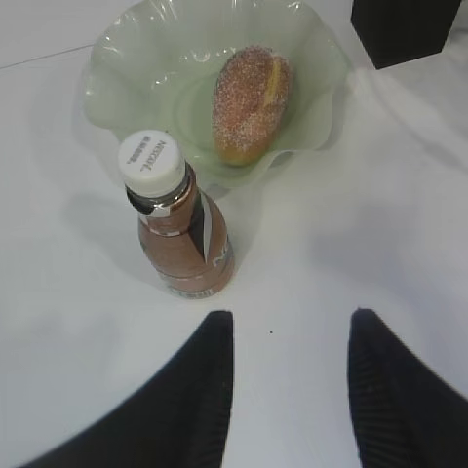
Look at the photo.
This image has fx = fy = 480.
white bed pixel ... Not in the image.
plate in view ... Yes.
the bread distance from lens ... 0.382m.
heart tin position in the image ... Can't see any heart tin.
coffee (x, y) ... (175,219)
